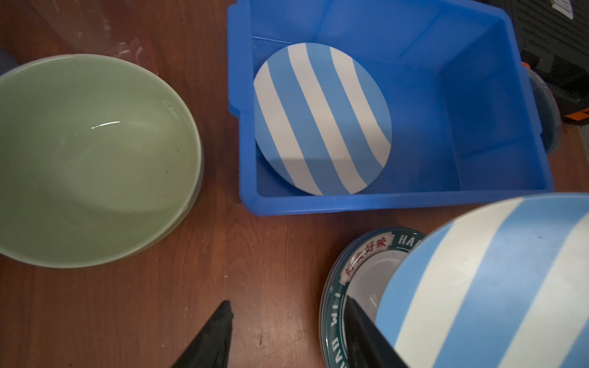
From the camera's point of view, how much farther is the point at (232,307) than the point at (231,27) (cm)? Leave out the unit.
4.6
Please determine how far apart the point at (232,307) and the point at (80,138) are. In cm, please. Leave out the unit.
22.6
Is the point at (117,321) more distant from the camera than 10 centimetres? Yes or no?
Yes
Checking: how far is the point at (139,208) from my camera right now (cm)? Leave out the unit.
21.5
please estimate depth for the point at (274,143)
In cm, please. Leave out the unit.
24.6
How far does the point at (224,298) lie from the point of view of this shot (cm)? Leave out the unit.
22.1
